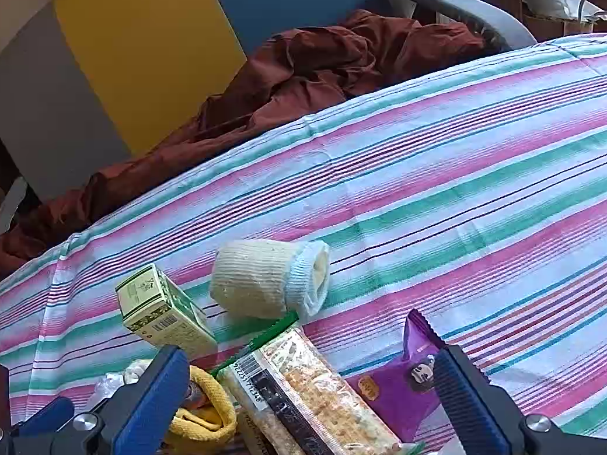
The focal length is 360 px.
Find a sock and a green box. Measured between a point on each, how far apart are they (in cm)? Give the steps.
Sock: pixel (271, 275), depth ≈ 20.7 cm
Green box: pixel (163, 310), depth ≈ 18.9 cm
Gap in the image plane ≈ 6.4 cm
Depth gap = 20.7 - 18.9 = 1.8 cm
Straight-line distance = √(gap in the image plane² + depth gap²) = √(6.4² + 1.8²) = 6.6 cm
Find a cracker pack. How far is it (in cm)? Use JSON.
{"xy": [318, 418], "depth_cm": 15.2}
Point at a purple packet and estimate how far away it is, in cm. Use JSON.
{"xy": [400, 383], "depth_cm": 15.7}
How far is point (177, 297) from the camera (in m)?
0.21
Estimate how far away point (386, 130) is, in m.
0.31
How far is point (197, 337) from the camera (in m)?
0.22
